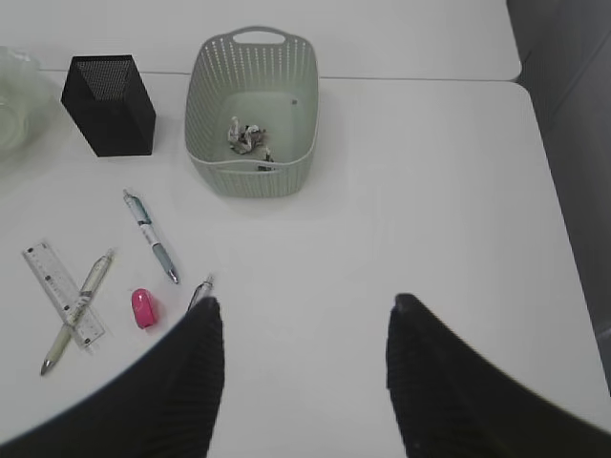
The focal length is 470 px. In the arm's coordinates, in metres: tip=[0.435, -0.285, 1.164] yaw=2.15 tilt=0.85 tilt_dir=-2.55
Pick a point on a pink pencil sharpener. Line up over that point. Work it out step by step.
Pink pencil sharpener: at (143, 301)
Where the gripper would land: (302, 392)
Error right in the image ≈ -0.167 m
Error up in the image ≈ 0.092 m
Image right, in the arm's axes = (cos(yaw), sin(yaw)) = (cos(2.15), sin(2.15)) = (-0.547, 0.837)
Image up, in the arm's axes = (-sin(yaw), cos(yaw)) = (-0.837, -0.547)
Move = error right × image right + error up × image up = -0.167 × (-0.547, 0.837) + 0.092 × (-0.837, -0.547) = (0.014, -0.190) m
Goal = tip + move = (0.435, -0.285) + (0.014, -0.190) = (0.449, -0.475) m
Length of the move = √(0.014² + (-0.190)²) = 0.191 m
Lined up before the move (within 0.02 m)? 0.191 ≥ 0.02, so no
